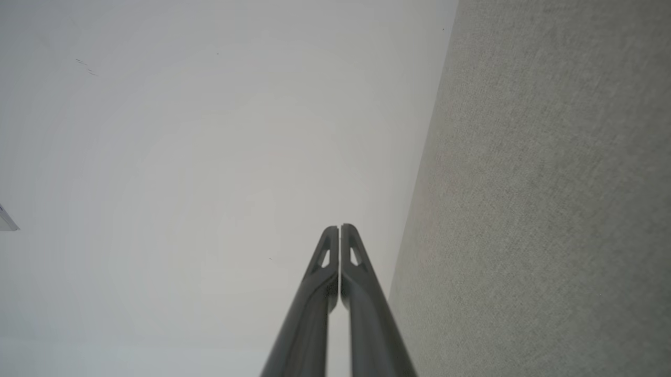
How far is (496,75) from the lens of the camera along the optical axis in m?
0.208

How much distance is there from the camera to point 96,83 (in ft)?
1.440

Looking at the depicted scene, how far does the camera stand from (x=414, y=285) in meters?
0.388

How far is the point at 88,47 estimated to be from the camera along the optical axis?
415 millimetres

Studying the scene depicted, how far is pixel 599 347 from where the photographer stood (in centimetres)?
12.3

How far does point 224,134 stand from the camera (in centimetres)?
50.0

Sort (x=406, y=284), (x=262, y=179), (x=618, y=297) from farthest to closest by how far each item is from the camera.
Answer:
(x=262, y=179) → (x=406, y=284) → (x=618, y=297)

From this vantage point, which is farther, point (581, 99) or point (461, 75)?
point (461, 75)

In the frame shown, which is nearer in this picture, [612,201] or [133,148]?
[612,201]

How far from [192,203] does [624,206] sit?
62.9 cm

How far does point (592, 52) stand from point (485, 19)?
0.131 m

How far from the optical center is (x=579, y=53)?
0.134 metres

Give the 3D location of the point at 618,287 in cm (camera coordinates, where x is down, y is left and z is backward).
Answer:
(4.7, -13.4, -11.5)

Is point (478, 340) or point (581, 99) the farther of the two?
point (478, 340)

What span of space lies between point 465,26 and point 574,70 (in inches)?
6.74

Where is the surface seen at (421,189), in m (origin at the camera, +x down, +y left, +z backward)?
(0.004, -0.126, -0.379)

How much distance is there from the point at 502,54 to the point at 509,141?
72 mm

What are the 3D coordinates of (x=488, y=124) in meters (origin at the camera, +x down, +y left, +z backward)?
(-0.053, -0.129, -0.215)

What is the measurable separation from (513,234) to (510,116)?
0.086m

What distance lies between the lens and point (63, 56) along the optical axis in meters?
0.417

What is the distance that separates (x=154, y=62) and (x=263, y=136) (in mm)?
219

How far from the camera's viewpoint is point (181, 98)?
0.464 metres

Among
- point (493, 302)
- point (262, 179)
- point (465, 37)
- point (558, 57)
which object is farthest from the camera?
point (262, 179)
